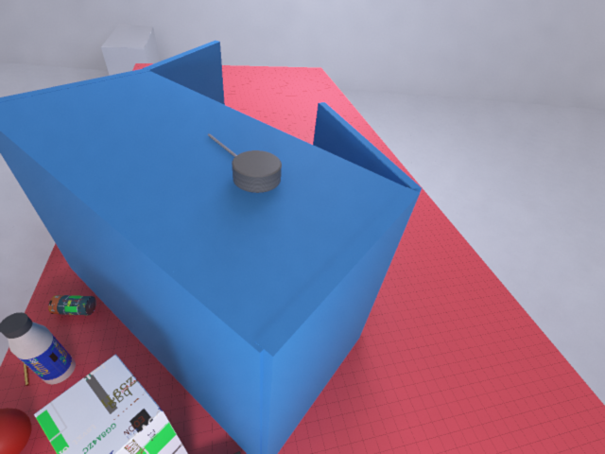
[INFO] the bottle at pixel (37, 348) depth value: 42.7 centimeters
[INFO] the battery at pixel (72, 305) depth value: 55.1 centimeters
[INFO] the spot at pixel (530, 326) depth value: 63.9 centimeters
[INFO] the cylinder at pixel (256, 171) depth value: 32.9 centimeters
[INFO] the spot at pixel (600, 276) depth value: 169.1 centimeters
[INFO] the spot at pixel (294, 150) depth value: 41.1 centimeters
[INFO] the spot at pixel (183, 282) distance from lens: 24.7 centimeters
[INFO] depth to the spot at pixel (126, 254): 30.3 centimeters
